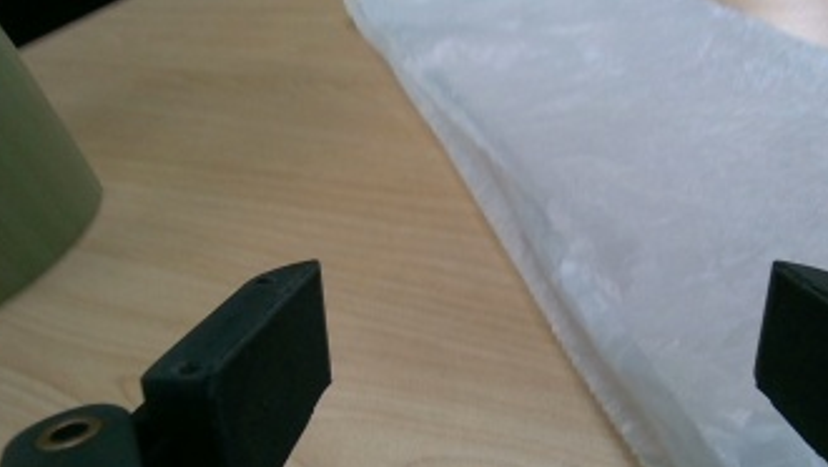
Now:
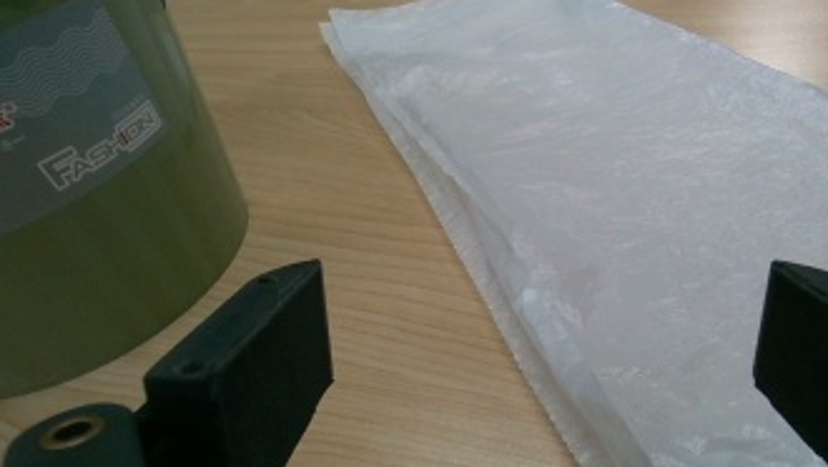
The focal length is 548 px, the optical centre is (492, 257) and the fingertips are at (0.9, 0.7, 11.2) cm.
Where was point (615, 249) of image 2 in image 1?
[652, 224]
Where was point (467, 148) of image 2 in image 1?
[499, 122]
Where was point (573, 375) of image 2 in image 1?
[615, 347]
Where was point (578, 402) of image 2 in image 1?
[620, 374]
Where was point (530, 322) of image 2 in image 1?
[570, 294]
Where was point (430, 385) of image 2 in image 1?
[467, 356]
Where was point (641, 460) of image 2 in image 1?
[688, 431]
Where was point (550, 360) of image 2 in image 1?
[591, 332]
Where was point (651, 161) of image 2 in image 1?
[686, 137]
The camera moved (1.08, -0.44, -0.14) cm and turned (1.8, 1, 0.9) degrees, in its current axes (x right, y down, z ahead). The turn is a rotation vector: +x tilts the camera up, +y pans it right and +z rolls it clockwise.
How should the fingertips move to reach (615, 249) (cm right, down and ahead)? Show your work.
Same point in image 1: (652, 224)
Lens distortion: small
Without the rotation = (652, 224) rotated by (-1.8, -1, -0.9) degrees = (641, 239)
Parallax in x = 641 - 615 = 26 px
Pixels from centre = 641 - 492 = 149 px
Depth = (focal length × move right - pixels from centre × move ahead) / parallax = (548 × 1.08 - 149 × (-0.14)) / 26 = (591.84 - (-20.86)) / 26 = 612.7 / 26 = 23.6 cm
Right of the camera = (x - centre x) × depth / focal length = (615 - 492) × 23.6 / 548 = 5.3 cm
Down from the camera = (y - centre y) × depth / focal length = (249 - 257) × 23.6 / 548 = -0.3 cm
Offset = (right, down, depth) - fingertips = (5.3, -0.3, 23.6) - (0.9, 0.7, 11.2) = (4.4, -1.0, 12.4) cm
Between the fingers? no
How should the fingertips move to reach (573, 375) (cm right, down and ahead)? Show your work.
Same point in image 1: (615, 347)
Lens distortion: small
Without the rotation = (615, 347) rotated by (-1.8, -1, -0.9) degrees = (607, 363)
Parallax in x = 607 - 573 = 34 px
Pixels from centre = 607 - 492 = 115 px
Depth = (focal length × move right - pixels from centre × move ahead) / parallax = (548 × 1.08 - 115 × (-0.14)) / 34 = (591.84 - (-16.1)) / 34 = 607.94 / 34 = 17.9 cm
Right of the camera = (x - centre x) × depth / focal length = (573 - 492) × 17.9 / 548 = 2.6 cm
Down from the camera = (y - centre y) × depth / focal length = (375 - 257) × 17.9 / 548 = 3.9 cm
Offset = (right, down, depth) - fingertips = (2.6, 3.9, 17.9) - (0.9, 0.7, 11.2) = (1.7, 3.2, 6.7) cm
Between the fingers? no
